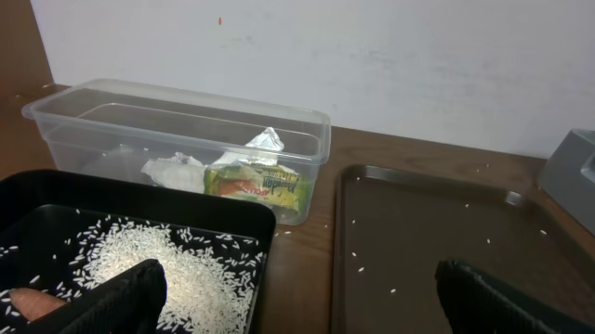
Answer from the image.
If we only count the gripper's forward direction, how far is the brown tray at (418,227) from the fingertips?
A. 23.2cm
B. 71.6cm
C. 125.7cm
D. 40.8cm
A

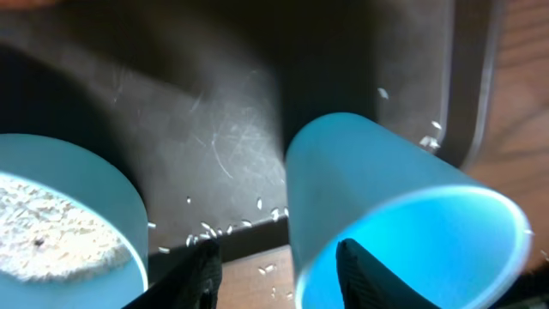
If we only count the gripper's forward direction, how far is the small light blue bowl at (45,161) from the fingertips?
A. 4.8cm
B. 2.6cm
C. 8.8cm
B

